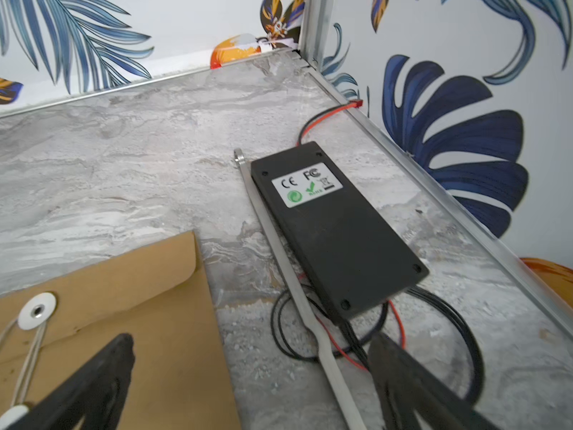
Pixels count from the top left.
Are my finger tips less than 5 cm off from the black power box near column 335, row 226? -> No
